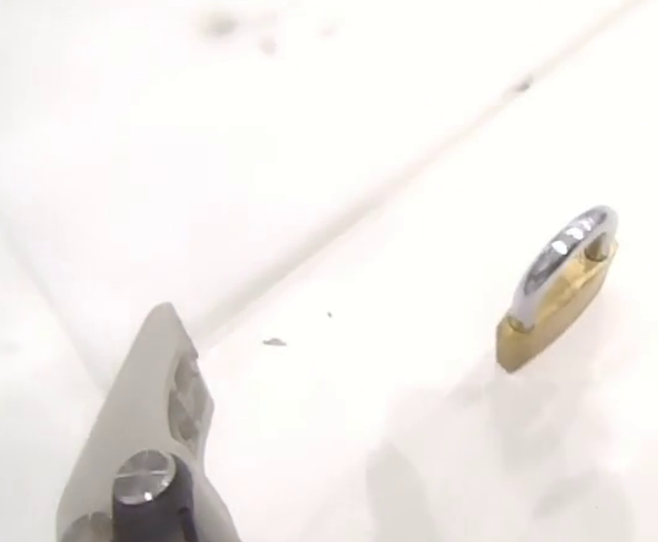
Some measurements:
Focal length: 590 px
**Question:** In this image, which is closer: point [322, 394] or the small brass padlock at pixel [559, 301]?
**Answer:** The small brass padlock at pixel [559, 301].

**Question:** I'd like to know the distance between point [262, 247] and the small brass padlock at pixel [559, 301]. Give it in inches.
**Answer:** Approx. 4.4 inches.

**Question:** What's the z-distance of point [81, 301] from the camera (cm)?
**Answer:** Approx. 23.8 centimeters.

